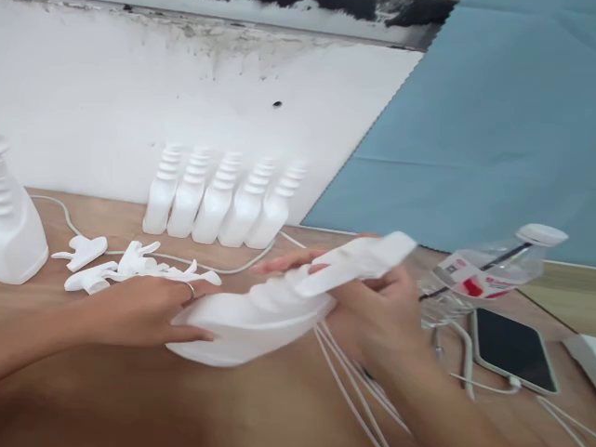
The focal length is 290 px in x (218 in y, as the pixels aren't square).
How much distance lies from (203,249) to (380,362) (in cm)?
34.2

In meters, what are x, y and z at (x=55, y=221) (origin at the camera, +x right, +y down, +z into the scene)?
(-0.416, -0.004, 0.420)

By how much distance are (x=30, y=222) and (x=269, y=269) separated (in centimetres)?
31.6

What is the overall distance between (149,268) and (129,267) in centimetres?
3.6

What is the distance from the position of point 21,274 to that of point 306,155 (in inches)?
21.57

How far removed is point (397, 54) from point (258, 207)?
33.8 centimetres

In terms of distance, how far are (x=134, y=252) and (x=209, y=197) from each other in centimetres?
17.6

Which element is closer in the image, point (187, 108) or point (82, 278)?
point (82, 278)

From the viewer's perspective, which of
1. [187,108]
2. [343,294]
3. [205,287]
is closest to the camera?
[343,294]

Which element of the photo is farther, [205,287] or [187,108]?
[187,108]

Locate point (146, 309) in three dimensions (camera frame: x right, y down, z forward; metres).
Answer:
(-0.118, 0.097, 0.223)

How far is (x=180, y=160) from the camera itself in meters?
0.440

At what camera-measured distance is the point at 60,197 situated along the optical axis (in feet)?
1.625

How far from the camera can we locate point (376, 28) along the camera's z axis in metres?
0.516

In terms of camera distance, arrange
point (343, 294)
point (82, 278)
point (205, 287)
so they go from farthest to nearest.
point (82, 278) > point (205, 287) > point (343, 294)

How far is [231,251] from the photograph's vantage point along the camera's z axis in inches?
21.22

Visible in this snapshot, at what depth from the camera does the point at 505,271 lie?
485 mm

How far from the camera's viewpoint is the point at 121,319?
0.213 metres

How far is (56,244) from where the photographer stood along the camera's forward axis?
1.202ft

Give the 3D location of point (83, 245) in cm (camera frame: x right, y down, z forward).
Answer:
(-30.9, 4.8, 37.1)

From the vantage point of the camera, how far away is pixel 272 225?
548 mm

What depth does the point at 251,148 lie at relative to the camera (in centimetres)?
56.4

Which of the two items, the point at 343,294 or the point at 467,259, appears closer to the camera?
the point at 343,294
